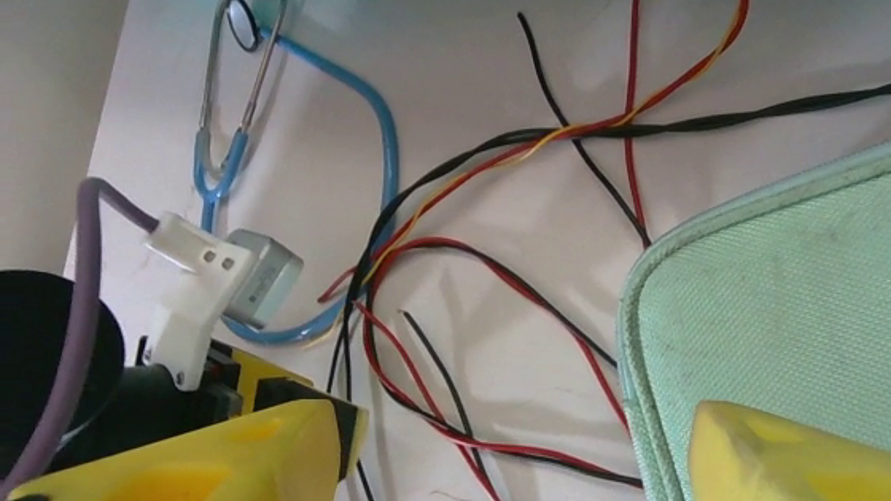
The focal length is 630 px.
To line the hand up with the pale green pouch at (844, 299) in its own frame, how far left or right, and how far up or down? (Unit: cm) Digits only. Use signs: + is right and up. (9.4, -3.1)
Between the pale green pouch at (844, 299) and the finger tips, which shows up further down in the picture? the finger tips
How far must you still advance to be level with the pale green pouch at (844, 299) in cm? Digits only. 7.9
